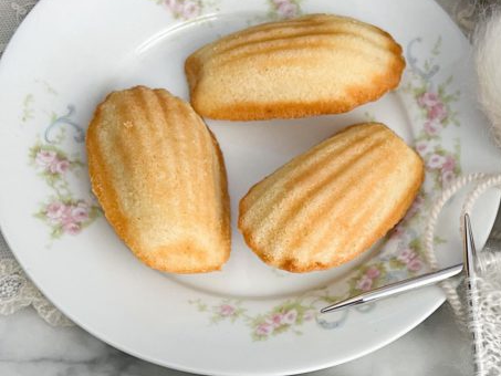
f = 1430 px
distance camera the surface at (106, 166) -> The camera is separated from the surface at (106, 166) by 473 millimetres.
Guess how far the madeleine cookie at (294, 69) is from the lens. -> Measured from the camera, the madeleine cookie at (294, 69) is 487 millimetres away.
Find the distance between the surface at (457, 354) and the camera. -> The distance between the lens and the surface at (457, 354) is 500 millimetres.
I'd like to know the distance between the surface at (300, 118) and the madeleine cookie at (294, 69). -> Between the surface at (300, 118) and the madeleine cookie at (294, 69), the distance is 23 millimetres.
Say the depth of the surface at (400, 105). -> The distance between the camera and the surface at (400, 105) comes out to 506 millimetres.
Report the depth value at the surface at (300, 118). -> In this image, the depth of the surface at (300, 118) is roughly 505 millimetres.
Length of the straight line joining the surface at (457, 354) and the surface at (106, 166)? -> distance from the surface at (457, 354) to the surface at (106, 166) is roughly 134 millimetres
